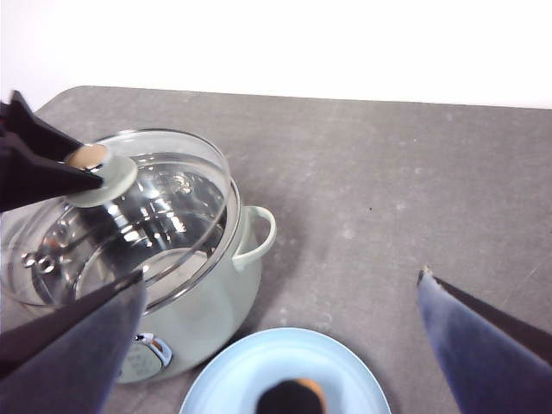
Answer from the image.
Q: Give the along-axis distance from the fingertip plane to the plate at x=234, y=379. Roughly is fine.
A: about 196 mm
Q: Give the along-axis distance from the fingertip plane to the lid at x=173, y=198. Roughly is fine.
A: about 347 mm
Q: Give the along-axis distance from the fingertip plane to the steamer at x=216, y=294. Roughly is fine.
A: about 198 mm
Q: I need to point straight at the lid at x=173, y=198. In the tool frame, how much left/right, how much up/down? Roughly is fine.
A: left 137 mm; down 97 mm
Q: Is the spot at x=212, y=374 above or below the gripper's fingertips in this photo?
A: below
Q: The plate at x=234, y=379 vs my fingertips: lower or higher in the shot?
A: lower
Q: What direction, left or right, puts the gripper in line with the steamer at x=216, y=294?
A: left
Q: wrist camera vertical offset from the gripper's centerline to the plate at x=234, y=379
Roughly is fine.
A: down 242 mm
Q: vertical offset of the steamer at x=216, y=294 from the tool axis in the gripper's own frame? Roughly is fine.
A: down 139 mm
